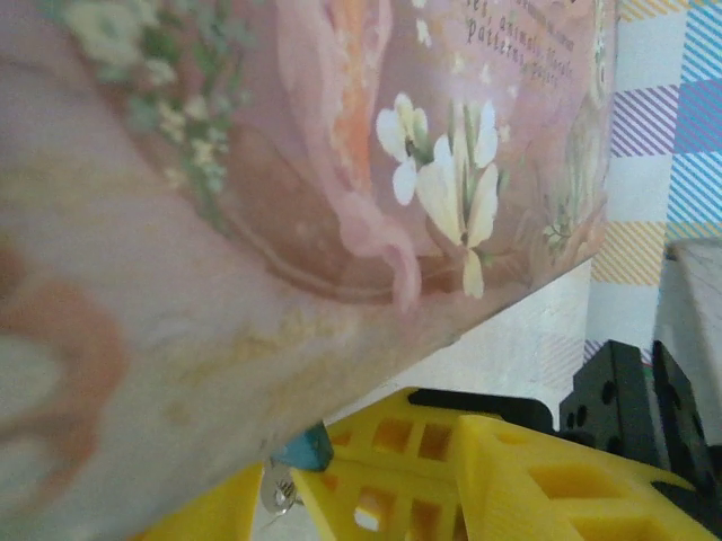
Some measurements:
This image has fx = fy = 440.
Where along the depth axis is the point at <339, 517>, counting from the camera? 109 mm
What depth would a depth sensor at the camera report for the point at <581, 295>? 550 mm
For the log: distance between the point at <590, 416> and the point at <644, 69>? 636 mm
